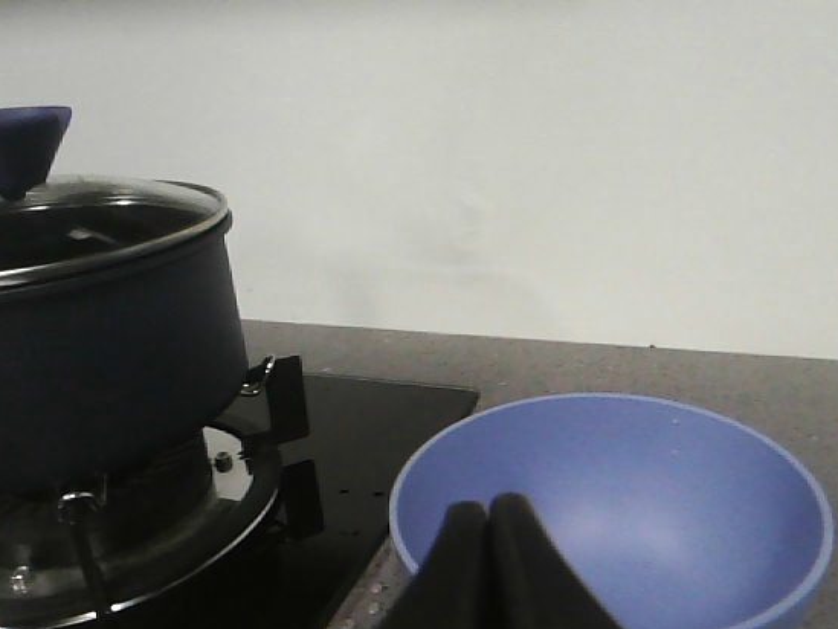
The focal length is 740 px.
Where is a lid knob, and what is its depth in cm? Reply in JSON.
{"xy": [29, 130], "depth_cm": 30.6}
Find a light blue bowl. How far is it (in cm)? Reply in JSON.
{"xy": [693, 525], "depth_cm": 30.9}
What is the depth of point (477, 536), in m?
0.098
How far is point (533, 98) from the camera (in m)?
0.521
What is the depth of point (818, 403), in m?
0.463
